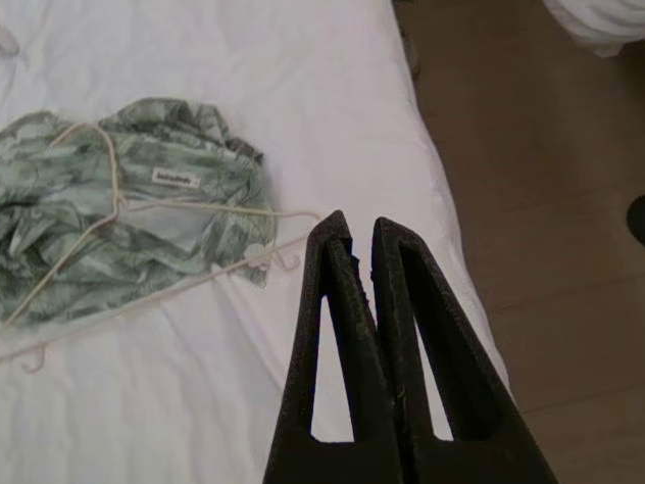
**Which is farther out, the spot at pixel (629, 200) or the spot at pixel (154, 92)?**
spot at pixel (629, 200)

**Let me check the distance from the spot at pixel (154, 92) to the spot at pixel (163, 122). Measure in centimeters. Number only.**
11.8

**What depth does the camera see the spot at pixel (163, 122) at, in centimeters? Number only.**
75.3

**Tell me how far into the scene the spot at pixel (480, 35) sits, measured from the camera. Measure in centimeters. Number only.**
154.2

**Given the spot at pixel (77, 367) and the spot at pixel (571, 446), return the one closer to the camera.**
spot at pixel (77, 367)

